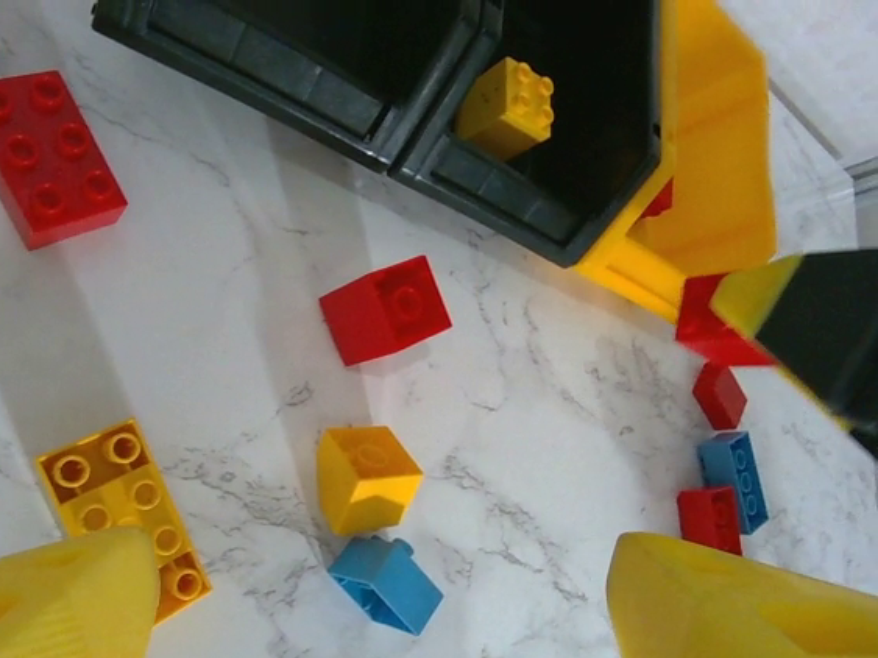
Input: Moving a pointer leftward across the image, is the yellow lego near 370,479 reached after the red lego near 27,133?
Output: no
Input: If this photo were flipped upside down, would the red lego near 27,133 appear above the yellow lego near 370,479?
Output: no
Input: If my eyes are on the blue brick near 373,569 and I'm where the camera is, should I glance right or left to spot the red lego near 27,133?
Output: left
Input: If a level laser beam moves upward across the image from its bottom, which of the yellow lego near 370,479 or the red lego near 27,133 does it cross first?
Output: the yellow lego
